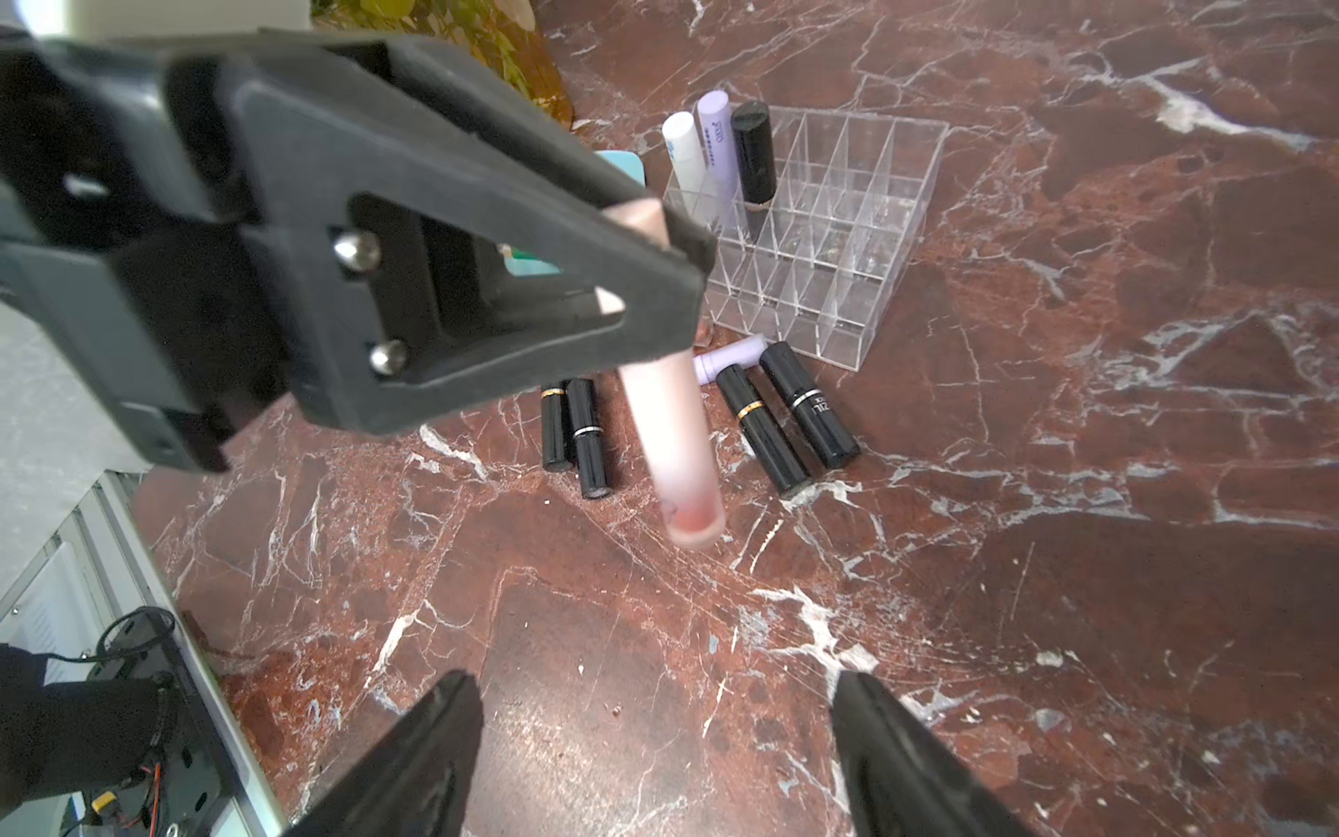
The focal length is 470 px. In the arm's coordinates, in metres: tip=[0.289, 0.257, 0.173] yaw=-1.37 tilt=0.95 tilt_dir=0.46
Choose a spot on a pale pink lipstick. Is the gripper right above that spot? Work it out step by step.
Pale pink lipstick: at (674, 434)
Spot straight below the gripper: (767, 672)
Offset right in the image ~ 0.004 m
Offset up in the image ~ 0.053 m
Image right, in the arm's axes = (cos(yaw), sin(yaw)) = (cos(-1.37), sin(-1.37)) = (0.199, -0.980)
Image up, in the arm's axes = (-sin(yaw), cos(yaw)) = (0.980, 0.199)
Move = offset right * image right + offset up * image up = 0.004 * (0.199, -0.980) + 0.053 * (0.980, 0.199) = (0.053, 0.007) m
Target = tip + move = (0.289, 0.257) + (0.053, 0.007) = (0.342, 0.264) m
Distance to move = sqrt(0.053**2 + 0.007**2) = 0.053 m
Lined up (within 0.02 m)? 0.053 >= 0.02, so no
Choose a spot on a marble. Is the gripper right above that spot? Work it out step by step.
Marble: at (1016, 580)
Spot straight below the gripper: (767, 672)
Offset right in the image ~ 0.117 m
Offset up in the image ~ 0.036 m
Image right, in the arm's axes = (cos(yaw), sin(yaw)) = (cos(-1.37), sin(-1.37)) = (0.199, -0.980)
Image up, in the arm's axes = (-sin(yaw), cos(yaw)) = (0.980, 0.199)
Move = offset right * image right + offset up * image up = 0.117 * (0.199, -0.980) + 0.036 * (0.980, 0.199) = (0.059, -0.107) m
Target = tip + move = (0.289, 0.257) + (0.059, -0.107) = (0.348, 0.150) m
Distance to move = sqrt(0.059**2 + (-0.107)**2) = 0.122 m
Lined up (within 0.02 m)? 0.122 >= 0.02, so no
